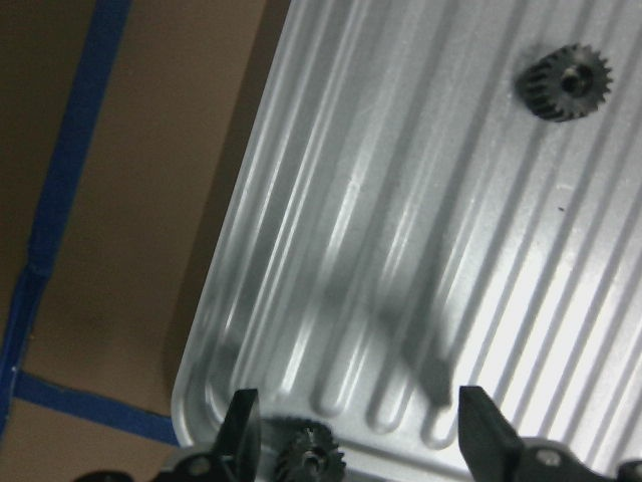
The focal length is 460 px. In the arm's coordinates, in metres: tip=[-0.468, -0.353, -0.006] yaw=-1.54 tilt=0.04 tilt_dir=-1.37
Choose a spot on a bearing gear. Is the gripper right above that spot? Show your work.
Bearing gear: at (565, 85)
Spot straight below the gripper: (358, 412)
Error right in the image ≈ 0.063 m
Error up in the image ≈ 0.106 m
Image right, in the arm's axes = (cos(yaw), sin(yaw)) = (cos(-1.54), sin(-1.54)) = (0.031, -1.000)
Image up, in the arm's axes = (-sin(yaw), cos(yaw)) = (1.000, 0.031)
Move = error right × image right + error up × image up = 0.063 × (0.031, -1.000) + 0.106 × (1.000, 0.031) = (0.108, -0.060) m
Goal = tip + move = (-0.468, -0.353) + (0.108, -0.060) = (-0.360, -0.413) m
Length of the move = √(0.108² + (-0.060)²) = 0.124 m
Lined up (within 0.02 m)? 0.124 ≥ 0.02, so no
